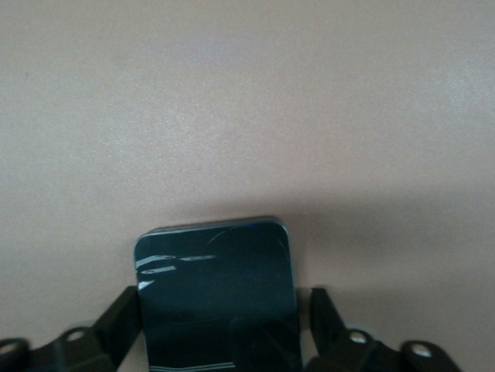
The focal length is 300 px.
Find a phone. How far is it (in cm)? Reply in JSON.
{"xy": [215, 283], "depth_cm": 13.6}
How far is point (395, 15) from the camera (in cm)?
14.8
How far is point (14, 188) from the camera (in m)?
0.154
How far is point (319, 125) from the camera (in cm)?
14.9
